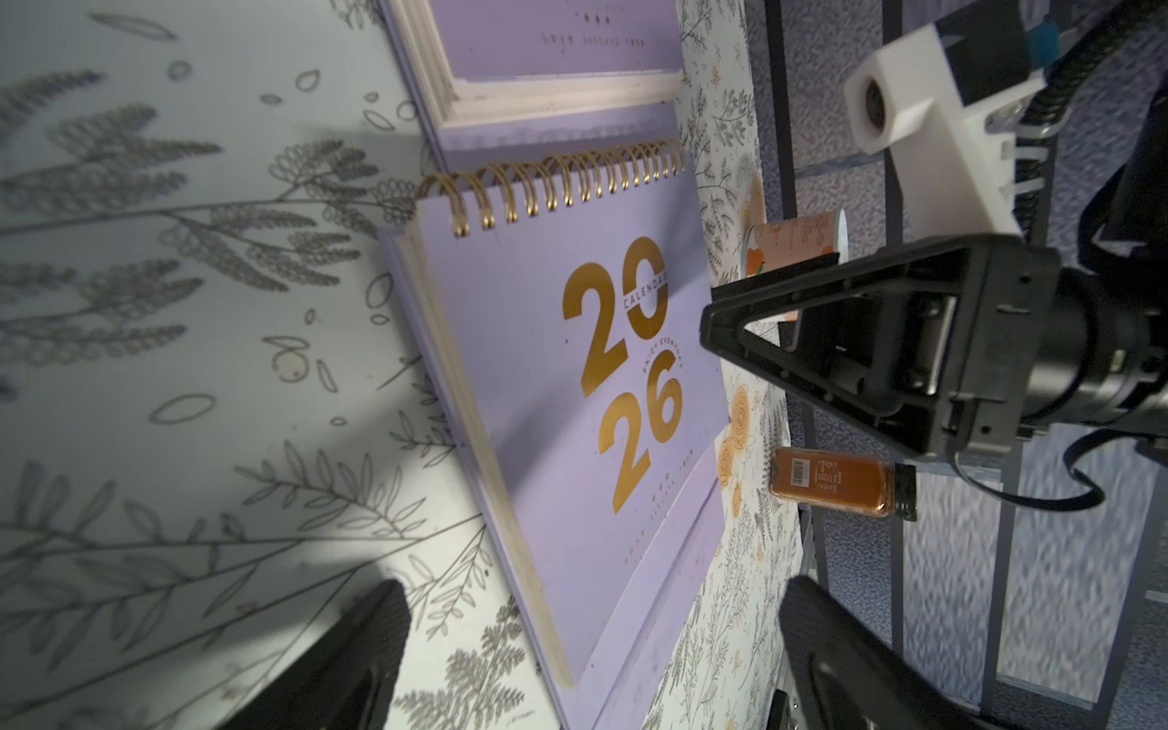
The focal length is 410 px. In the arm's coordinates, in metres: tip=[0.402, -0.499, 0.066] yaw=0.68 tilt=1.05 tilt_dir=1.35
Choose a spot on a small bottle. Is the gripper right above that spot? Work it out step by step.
Small bottle: pixel (845, 482)
Where the gripper would land: (509, 567)
Gap right in the image: about 0.327 m
Gap up in the image: about -0.019 m, ignoring height (the point only appears above the landing spot because of the viewpoint)
Image right, in the arm's axes = (cos(yaw), sin(yaw)) = (cos(0.68), sin(0.68)) = (0.778, 0.629)
Image up, in the arm's axes = (-sin(yaw), cos(yaw)) = (-0.629, 0.778)
Move = gap right * image right + gap up * image up = 0.327 * (0.778, 0.629) + (-0.019) * (-0.629, 0.778) = (0.266, 0.191) m
Goal = tip + move = (0.402, -0.499) + (0.266, 0.191) = (0.668, -0.308) m
Length of the move = sqrt(0.266^2 + 0.191^2) = 0.327 m
Lined up (within 0.02 m)? 0.327 >= 0.02, so no
